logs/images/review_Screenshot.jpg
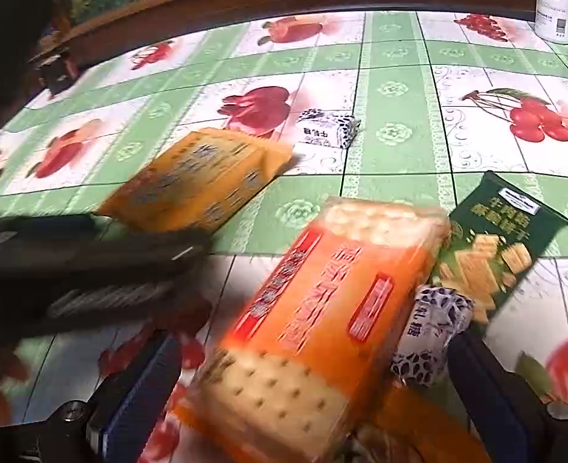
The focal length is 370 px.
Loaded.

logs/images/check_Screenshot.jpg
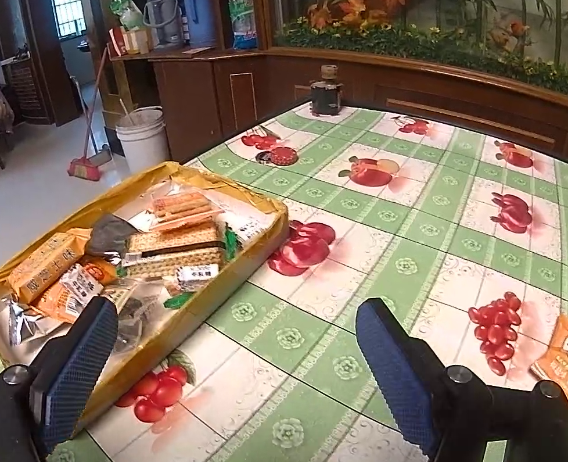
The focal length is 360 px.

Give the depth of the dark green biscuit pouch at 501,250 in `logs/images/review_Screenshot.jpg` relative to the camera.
around 13.5 centimetres
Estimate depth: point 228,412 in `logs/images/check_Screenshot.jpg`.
around 22.2 centimetres
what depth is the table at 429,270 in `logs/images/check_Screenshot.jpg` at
around 32.2 centimetres
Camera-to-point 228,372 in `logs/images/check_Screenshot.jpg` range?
around 24.9 centimetres
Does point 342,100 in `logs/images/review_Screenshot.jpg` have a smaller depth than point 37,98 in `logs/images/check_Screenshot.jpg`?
yes
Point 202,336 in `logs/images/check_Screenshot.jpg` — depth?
around 27.5 centimetres
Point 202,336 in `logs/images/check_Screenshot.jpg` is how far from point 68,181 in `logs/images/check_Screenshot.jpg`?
around 229.4 centimetres
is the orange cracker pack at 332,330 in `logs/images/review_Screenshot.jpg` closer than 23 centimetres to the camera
yes
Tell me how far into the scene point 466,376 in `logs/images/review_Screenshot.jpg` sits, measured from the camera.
around 8.8 centimetres
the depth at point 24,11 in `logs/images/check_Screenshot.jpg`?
around 232.5 centimetres
